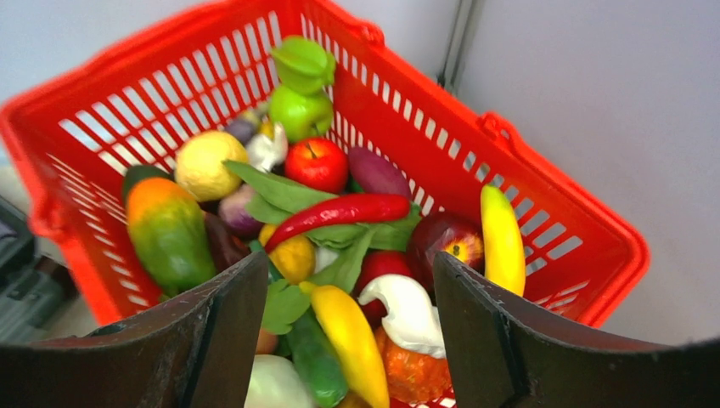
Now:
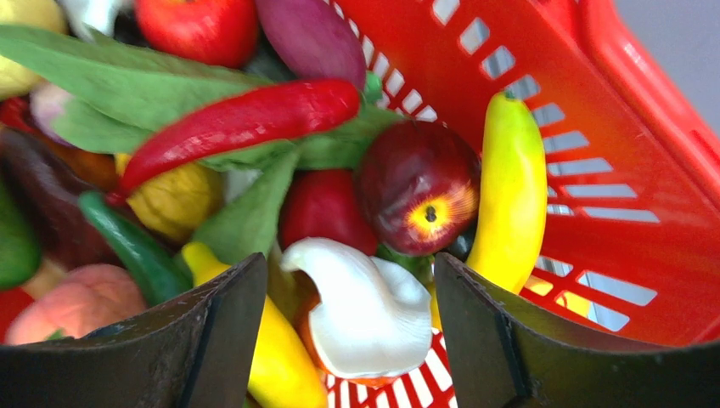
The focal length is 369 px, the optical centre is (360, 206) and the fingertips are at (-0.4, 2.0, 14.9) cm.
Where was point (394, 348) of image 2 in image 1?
[433, 337]
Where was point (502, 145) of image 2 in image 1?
[490, 207]
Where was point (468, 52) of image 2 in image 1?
[467, 170]
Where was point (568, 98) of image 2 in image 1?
[517, 181]
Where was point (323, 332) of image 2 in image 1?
[392, 327]
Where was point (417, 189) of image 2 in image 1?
[447, 235]
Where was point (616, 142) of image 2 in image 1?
[547, 201]
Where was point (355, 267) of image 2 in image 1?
[411, 286]
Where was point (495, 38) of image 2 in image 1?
[478, 159]
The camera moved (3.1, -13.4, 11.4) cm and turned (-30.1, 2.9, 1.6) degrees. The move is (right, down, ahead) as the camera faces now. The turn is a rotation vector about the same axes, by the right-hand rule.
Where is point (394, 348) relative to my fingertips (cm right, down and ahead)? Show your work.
In image 1: (433, 337)
Lens distortion: small
With the camera's turn undone = (433, 337) rotated by (30.1, -2.9, -1.6) degrees = (412, 135)
Disparity in y = 135 - 348 = -213 px
Pixels from centre = 135 - 206 = -71 px
Depth = (focal length · move down - pixels from centre · move ahead) / disparity = (369 · (-13.4) - (-71) · 11.4) / (-213) = (-4944.6 - (-809.4)) / (-213) = -4135.2 / (-213) = 19.4 cm
Right of the camera = (x - centre x) · depth / focal length = (394 - 360) · 19.4 / 369 = 1.8 cm
Down from the camera = (y - centre y) · depth / focal length = (348 - 206) · 19.4 / 369 = 7.5 cm
Offset = (right, down, depth) - fingertips = (1.8, 7.5, 19.4) - (-0.4, 2.0, 14.9) = (2.2, 5.5, 4.5) cm
Between the fingers? no
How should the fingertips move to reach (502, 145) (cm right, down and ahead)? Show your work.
In image 1: (490, 207)
Lens distortion: small
With the camera's turn undone = (490, 207) rotated by (30.1, -2.9, -1.6) degrees = (484, -9)
Disparity in y = -9 - 145 = -154 px
Pixels from centre = -9 - 206 = -215 px
Depth = (focal length · move down - pixels from centre · move ahead) / disparity = (369 · (-13.4) - (-215) · 11.4) / (-154) = (-4944.6 - (-2451)) / (-154) = -2493.6 / (-154) = 16.2 cm
Right of the camera = (x - centre x) · depth / focal length = (502 - 360) · 16.2 / 369 = 6.2 cm
Down from the camera = (y - centre y) · depth / focal length = (145 - 206) · 16.2 / 369 = -2.7 cm
Offset = (right, down, depth) - fingertips = (6.2, -2.7, 16.2) - (-0.4, 2.0, 14.9) = (6.6, -4.7, 1.3) cm
Between the fingers? no
